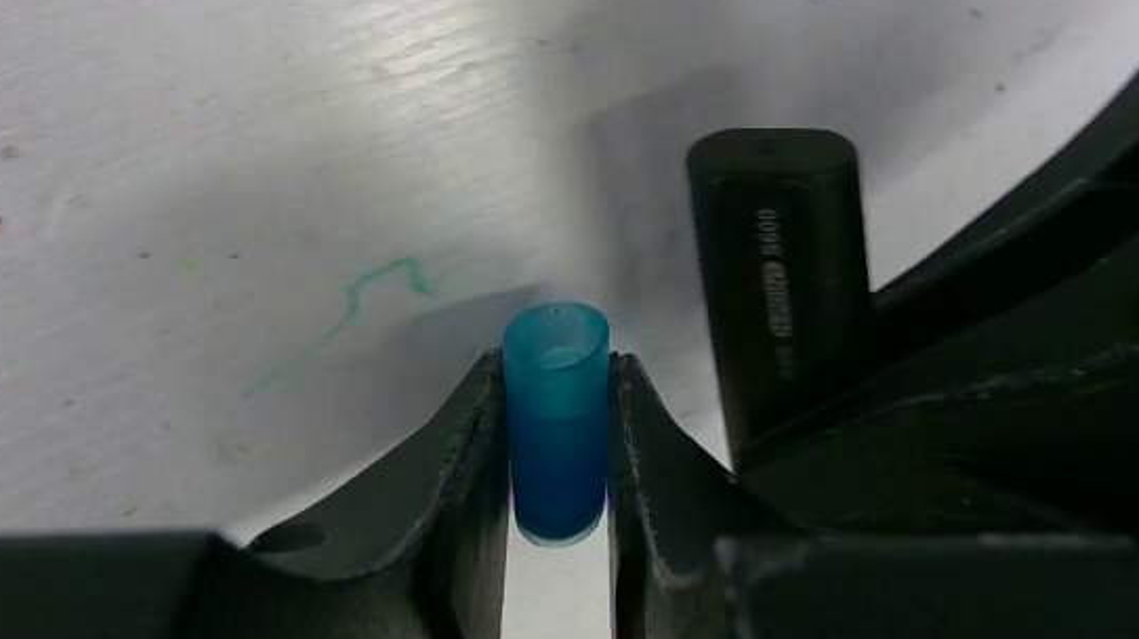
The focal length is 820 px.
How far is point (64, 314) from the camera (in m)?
0.112
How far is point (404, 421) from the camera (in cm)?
14.8
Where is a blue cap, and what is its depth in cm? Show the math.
Location: (560, 423)
Edge pixels: (555, 303), (555, 545)
Size in pixels = 545 − 303 = 242 px
Actual size ≈ 4.0 cm
Depth = focal length × actual size / size in pixels = 820 × 4.0 / 242 = 13.6 cm
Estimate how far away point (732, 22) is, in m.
0.150
